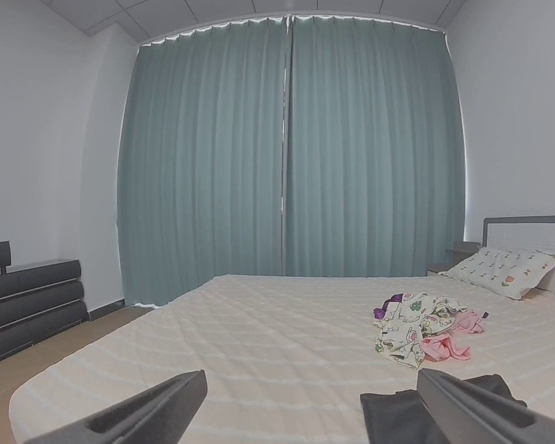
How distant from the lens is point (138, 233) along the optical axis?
2.11 metres

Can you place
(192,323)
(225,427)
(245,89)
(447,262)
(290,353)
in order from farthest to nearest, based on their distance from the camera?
(245,89)
(447,262)
(192,323)
(290,353)
(225,427)

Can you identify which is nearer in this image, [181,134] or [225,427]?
[225,427]

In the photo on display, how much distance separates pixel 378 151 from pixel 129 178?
2.32 metres

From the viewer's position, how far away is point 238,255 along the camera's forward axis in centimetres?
195.0

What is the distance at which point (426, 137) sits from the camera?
1.77m

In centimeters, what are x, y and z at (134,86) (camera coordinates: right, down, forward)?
(-156.6, -150.1, 219.4)

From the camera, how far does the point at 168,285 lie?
2.05 metres

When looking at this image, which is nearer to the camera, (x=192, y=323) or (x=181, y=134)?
(x=192, y=323)

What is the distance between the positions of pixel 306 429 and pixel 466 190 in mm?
2233

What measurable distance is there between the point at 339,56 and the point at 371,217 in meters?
1.55

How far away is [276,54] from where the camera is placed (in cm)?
197.4

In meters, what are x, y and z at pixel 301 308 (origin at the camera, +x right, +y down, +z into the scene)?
(0.089, 0.343, 0.869)

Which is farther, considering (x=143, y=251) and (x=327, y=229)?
(x=143, y=251)

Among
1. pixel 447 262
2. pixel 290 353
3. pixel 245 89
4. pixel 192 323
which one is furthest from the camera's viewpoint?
pixel 245 89

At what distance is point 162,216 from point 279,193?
1109 mm

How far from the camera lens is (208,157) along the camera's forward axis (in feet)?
6.65

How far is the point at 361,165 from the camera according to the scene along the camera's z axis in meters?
1.84

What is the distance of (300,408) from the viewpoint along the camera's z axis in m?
0.33

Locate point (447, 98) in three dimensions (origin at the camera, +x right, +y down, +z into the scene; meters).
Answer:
(1.533, -1.247, 1.737)

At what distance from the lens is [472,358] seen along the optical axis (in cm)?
38.6

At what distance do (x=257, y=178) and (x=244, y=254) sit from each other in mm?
643

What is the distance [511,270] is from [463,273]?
1.103 feet
